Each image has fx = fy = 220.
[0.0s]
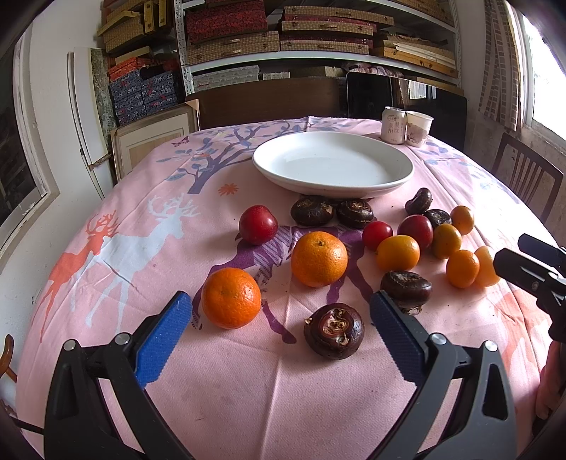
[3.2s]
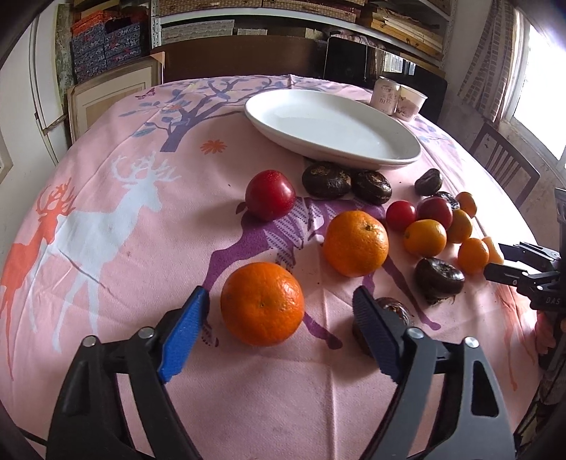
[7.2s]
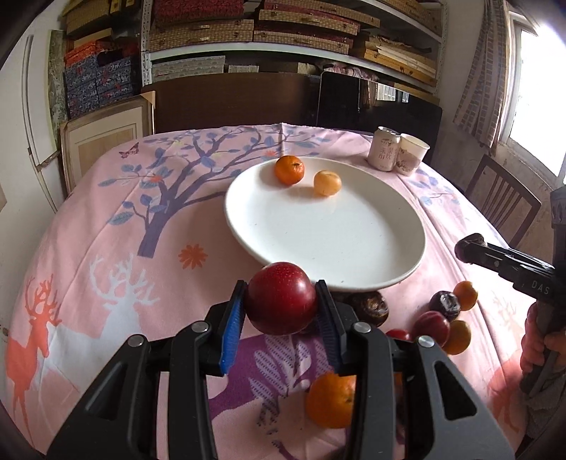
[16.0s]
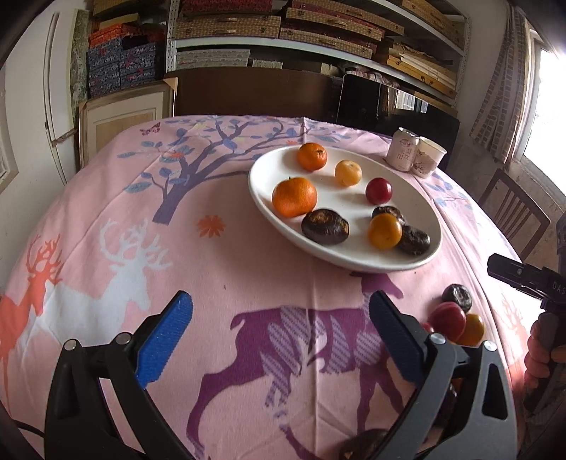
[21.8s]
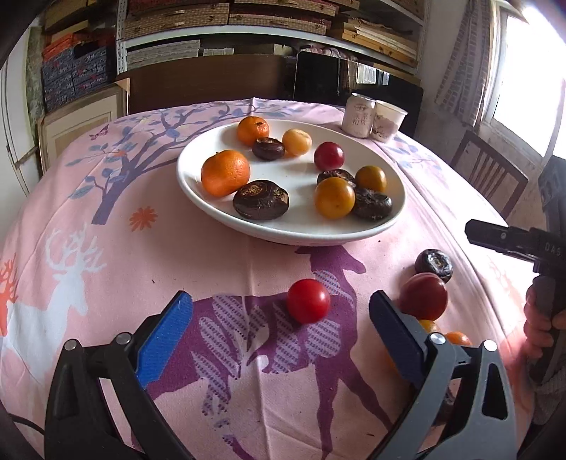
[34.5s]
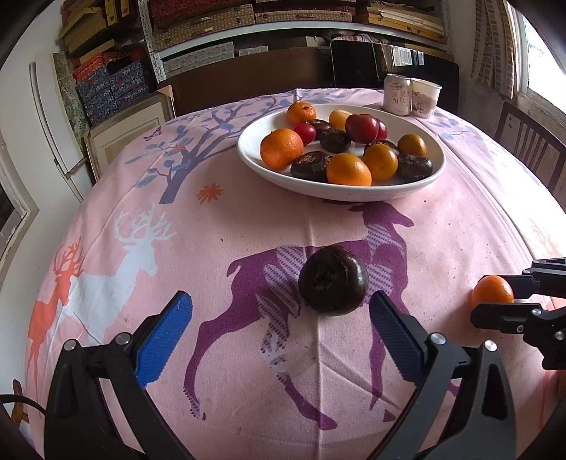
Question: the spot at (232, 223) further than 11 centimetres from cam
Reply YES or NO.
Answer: YES

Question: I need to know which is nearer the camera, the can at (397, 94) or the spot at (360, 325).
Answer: the spot at (360, 325)

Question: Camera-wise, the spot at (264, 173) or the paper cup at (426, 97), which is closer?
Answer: the spot at (264, 173)

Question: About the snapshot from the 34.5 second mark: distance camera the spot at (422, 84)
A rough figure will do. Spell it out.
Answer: thirty centimetres

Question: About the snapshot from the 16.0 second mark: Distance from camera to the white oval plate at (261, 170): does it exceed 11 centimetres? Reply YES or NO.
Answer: YES

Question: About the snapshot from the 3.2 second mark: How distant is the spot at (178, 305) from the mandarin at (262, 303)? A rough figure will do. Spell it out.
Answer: seven centimetres

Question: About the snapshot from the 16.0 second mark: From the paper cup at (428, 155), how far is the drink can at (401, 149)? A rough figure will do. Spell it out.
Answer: seven centimetres

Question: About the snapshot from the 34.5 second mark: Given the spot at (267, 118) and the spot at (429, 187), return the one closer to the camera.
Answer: the spot at (429, 187)

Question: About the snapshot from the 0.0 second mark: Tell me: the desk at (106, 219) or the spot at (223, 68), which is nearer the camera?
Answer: the desk at (106, 219)

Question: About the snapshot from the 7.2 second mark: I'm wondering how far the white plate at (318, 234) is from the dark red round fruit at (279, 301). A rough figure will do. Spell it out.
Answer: seventeen centimetres

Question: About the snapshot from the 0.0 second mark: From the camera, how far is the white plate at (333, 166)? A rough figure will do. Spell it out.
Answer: thirty-four centimetres

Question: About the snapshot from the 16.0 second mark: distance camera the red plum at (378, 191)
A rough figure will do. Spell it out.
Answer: twenty-seven centimetres

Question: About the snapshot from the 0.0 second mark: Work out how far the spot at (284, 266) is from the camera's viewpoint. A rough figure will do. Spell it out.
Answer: twenty centimetres

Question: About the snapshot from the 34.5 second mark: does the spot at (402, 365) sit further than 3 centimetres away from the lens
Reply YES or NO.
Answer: YES

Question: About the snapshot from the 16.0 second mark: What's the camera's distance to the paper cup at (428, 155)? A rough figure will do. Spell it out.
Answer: thirty-eight centimetres

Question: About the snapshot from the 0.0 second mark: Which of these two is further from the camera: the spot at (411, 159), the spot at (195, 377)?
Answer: the spot at (411, 159)

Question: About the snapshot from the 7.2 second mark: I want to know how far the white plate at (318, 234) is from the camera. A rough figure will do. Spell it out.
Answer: twenty-six centimetres

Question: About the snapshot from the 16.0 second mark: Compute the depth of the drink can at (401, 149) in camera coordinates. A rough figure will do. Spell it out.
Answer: thirty-nine centimetres

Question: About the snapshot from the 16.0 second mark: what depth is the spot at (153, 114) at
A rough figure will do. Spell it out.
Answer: eighty-six centimetres

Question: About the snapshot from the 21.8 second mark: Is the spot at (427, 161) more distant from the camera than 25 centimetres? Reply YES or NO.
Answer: YES

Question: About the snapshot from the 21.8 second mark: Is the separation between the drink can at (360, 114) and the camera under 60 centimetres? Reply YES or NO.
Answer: YES

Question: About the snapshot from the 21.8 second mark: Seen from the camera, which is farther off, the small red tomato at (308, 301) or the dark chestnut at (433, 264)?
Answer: the dark chestnut

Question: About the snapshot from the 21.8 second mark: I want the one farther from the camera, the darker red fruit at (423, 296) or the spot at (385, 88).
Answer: the spot at (385, 88)

